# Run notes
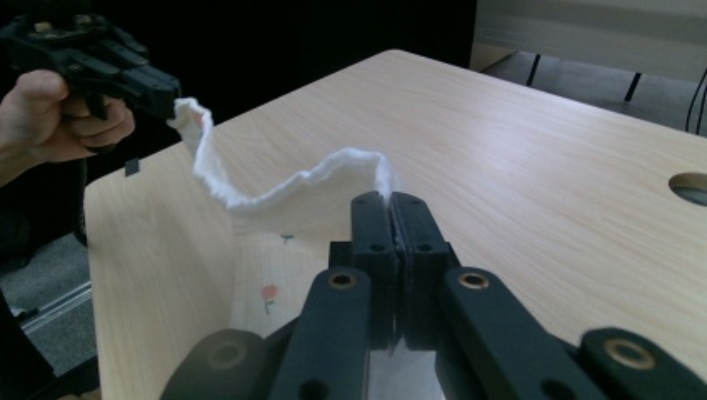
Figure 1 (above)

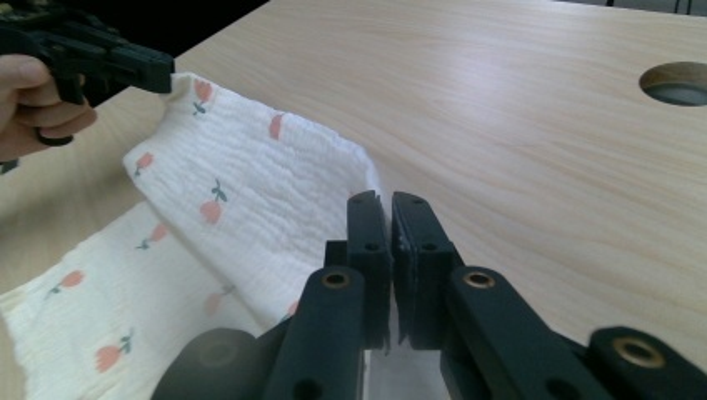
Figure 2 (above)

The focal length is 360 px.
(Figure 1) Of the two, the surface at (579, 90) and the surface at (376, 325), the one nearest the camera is the surface at (376, 325).
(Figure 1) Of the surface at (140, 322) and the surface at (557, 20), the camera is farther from the surface at (557, 20).
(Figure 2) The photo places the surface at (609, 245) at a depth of 0.2 m.
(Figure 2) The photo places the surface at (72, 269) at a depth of 0.3 m.
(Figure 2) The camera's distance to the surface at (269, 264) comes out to 0.2 m.
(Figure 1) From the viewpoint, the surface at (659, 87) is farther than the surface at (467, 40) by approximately 0.2 m.
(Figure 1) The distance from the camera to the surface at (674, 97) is 1.5 m.
